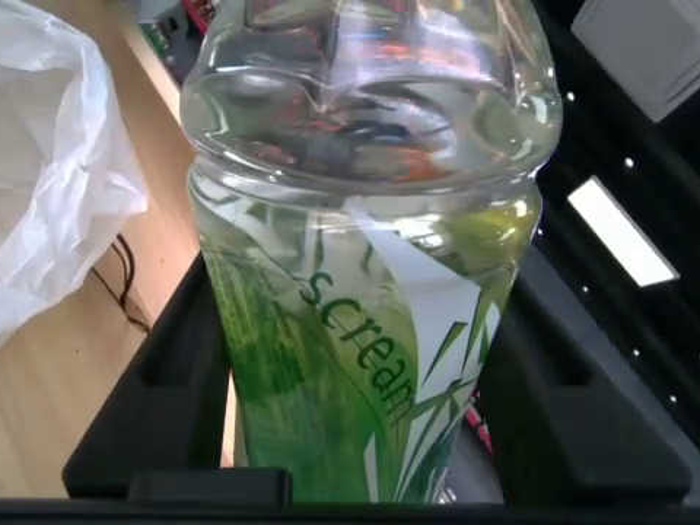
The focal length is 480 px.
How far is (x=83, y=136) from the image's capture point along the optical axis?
0.821 ft

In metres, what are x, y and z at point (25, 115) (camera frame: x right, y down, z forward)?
(-0.220, -0.099, 0.305)

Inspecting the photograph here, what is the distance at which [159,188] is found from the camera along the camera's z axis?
0.568 meters

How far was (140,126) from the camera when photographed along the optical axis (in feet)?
1.901

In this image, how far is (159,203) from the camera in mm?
565

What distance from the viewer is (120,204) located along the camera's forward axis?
10.75 inches

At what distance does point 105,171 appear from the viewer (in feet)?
0.849

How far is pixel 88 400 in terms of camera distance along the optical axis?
319 millimetres

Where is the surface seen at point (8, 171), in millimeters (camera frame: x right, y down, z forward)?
(-227, -61, 298)

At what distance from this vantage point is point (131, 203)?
286mm

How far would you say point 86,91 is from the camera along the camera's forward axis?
0.263 m
